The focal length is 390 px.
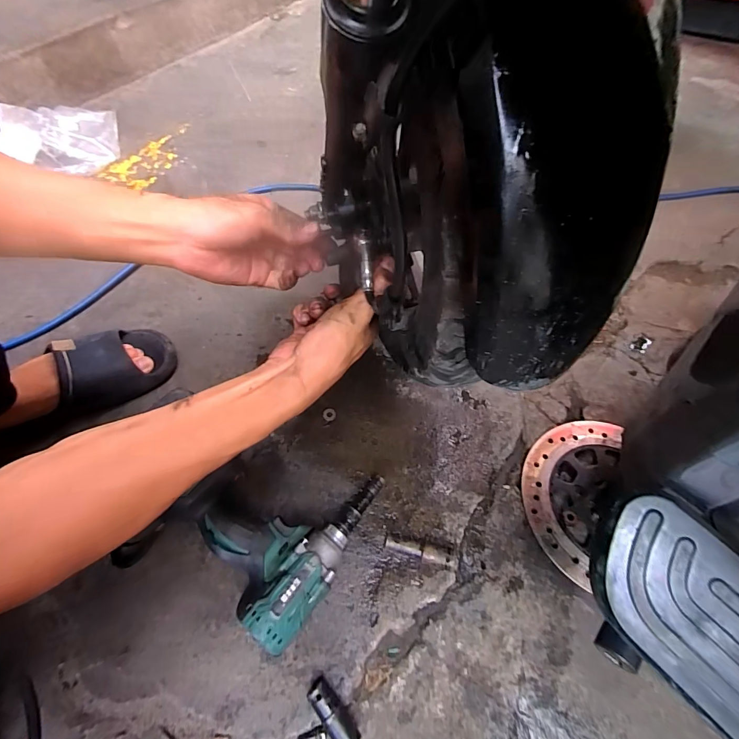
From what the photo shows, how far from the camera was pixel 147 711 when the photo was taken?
385mm

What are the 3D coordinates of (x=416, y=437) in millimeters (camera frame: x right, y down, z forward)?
(63, 92, 534)

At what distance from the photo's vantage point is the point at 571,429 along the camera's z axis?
1.785 ft

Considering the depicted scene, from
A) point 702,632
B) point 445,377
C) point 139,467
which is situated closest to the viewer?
point 702,632

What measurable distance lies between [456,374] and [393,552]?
0.242m

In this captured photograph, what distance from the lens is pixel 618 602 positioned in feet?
0.626

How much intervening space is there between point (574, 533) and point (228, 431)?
0.425m

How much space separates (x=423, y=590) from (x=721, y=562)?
1.051ft

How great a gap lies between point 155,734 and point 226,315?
0.498 metres

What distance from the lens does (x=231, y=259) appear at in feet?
1.163

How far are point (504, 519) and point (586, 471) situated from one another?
12.8 centimetres

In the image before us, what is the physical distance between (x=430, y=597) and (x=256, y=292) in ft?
1.623

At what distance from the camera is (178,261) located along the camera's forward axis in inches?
13.04

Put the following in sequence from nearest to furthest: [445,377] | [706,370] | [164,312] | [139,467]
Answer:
[706,370] < [139,467] < [445,377] < [164,312]

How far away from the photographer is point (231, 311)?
616 millimetres

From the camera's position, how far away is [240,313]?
0.615 m

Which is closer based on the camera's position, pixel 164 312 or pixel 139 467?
pixel 139 467

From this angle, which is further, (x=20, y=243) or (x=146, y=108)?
(x=146, y=108)

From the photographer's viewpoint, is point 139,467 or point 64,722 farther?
point 64,722

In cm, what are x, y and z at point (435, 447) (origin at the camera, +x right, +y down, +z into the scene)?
(8.6, 10.3, 52.8)

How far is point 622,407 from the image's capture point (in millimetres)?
564

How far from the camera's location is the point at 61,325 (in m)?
0.584

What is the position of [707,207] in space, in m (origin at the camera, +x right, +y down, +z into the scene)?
(0.629, -0.304, 0.758)
